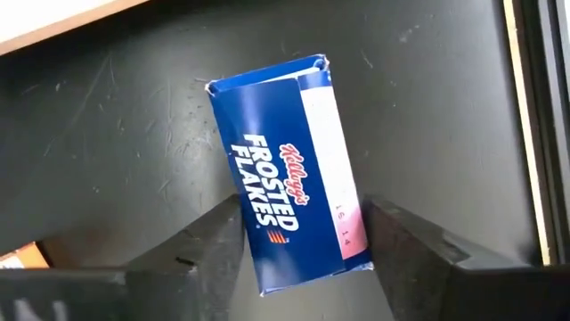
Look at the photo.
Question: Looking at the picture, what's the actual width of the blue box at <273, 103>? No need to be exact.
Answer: 4 centimeters wide.

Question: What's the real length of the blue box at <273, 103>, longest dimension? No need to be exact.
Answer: 7 centimeters end to end.

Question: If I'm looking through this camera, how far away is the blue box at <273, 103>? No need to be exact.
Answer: The blue box at <273, 103> sits about 9 centimeters away.

